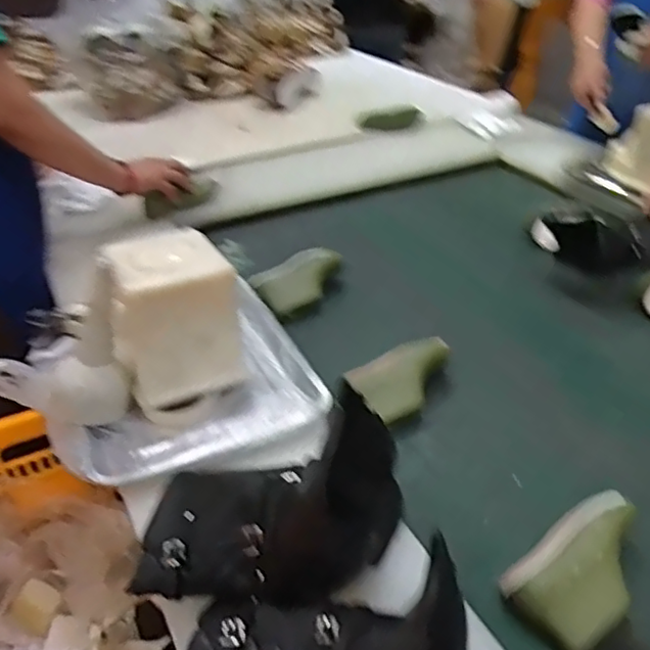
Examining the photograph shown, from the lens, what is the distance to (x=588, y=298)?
3.418 feet

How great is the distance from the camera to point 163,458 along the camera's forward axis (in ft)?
2.356

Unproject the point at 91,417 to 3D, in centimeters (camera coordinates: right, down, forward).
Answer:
(-27.8, 11.1, 75.4)

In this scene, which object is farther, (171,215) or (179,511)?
(171,215)

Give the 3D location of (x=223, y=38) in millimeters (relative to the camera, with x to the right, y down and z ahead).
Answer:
(-321, -910, 2008)

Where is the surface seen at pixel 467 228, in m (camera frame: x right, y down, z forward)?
(0.281, -0.190, 1.205)

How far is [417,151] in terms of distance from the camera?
1686mm

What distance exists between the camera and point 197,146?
176.4 centimetres

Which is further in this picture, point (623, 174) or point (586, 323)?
point (623, 174)

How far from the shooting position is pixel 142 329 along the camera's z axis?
2.378 feet

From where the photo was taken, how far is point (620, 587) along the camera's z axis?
1.907 ft

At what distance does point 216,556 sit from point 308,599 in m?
0.087

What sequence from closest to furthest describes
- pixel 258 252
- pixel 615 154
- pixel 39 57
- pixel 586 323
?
pixel 586 323, pixel 258 252, pixel 615 154, pixel 39 57

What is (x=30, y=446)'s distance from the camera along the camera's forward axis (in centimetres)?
97.4

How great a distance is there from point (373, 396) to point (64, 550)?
1.866 feet

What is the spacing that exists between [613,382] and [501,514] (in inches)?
13.88

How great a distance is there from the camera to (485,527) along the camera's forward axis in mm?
679

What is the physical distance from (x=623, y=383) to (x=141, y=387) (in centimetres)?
69.8

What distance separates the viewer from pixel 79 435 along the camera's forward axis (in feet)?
2.453

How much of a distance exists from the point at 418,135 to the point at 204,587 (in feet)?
4.711

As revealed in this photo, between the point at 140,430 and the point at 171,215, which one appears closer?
the point at 140,430

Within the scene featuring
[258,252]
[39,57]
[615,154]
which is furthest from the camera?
[39,57]

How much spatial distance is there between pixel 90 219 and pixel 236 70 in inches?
37.25
